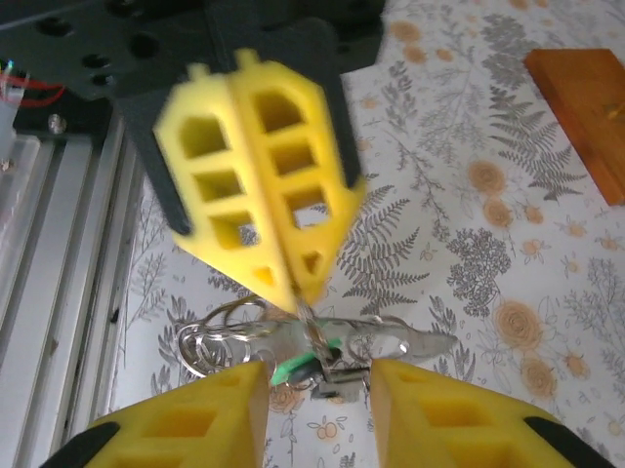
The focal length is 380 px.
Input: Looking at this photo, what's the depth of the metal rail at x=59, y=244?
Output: The metal rail at x=59, y=244 sits about 0.284 m away.
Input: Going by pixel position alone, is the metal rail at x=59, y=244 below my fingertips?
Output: No.
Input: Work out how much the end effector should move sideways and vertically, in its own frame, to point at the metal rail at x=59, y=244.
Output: Shift 0.193 m to the left and 0.056 m down.
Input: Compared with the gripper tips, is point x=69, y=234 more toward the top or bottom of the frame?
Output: Point x=69, y=234 is nearer the top of the frame than the gripper tips.
